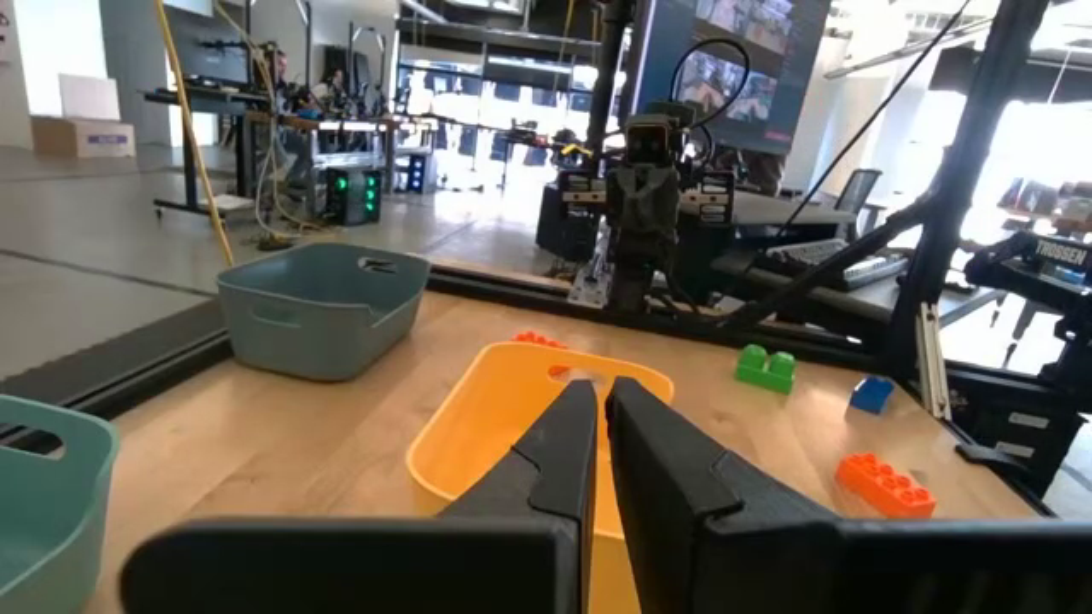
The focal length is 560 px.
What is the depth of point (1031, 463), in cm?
72.5
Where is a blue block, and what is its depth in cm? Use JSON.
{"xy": [874, 391], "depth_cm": 62.4}
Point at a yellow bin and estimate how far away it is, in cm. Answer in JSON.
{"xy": [505, 391], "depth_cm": 43.6}
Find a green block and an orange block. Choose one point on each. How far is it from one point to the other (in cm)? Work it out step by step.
Green block: at (768, 374), depth: about 63.1 cm
Orange block: at (893, 493), depth: about 42.3 cm
Difference in the image plane: about 7.1 cm
Depth difference = 63.1 - 42.3 = 20.8 cm
Total distance = sqrt(difference in the image plane^2 + depth difference^2) = sqrt(7.1^2 + 20.8^2) = 22.0 cm
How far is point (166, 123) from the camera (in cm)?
501.4
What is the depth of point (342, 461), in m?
0.39
